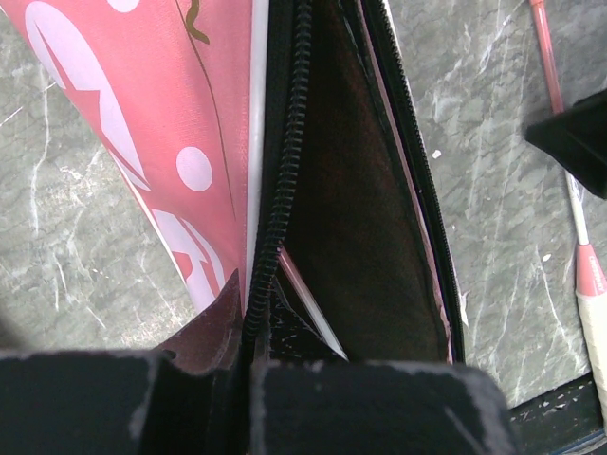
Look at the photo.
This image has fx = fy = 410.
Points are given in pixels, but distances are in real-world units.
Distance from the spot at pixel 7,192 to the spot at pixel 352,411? Going straight from the spot at pixel 352,411 to the spot at pixel 7,192 covers 29.7 centimeters.
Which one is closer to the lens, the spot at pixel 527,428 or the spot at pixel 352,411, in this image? Out of the spot at pixel 527,428 and the spot at pixel 352,411, closest to the camera is the spot at pixel 352,411.
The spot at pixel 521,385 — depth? The distance from the camera to the spot at pixel 521,385 is 39.0 centimeters.
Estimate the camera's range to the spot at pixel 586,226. The estimated depth of the spot at pixel 586,226 from the camera is 36.7 centimeters.
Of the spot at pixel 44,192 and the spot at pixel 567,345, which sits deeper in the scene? Looking at the spot at pixel 44,192 and the spot at pixel 567,345, the one further back is the spot at pixel 567,345.
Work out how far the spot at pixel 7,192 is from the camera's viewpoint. The spot at pixel 7,192 is at a depth of 25.1 centimeters.
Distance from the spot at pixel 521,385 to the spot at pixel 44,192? The distance from the spot at pixel 44,192 to the spot at pixel 521,385 is 42.9 centimeters.
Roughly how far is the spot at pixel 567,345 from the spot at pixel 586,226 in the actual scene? The direct distance between the spot at pixel 567,345 and the spot at pixel 586,226 works out to 11.3 centimeters.
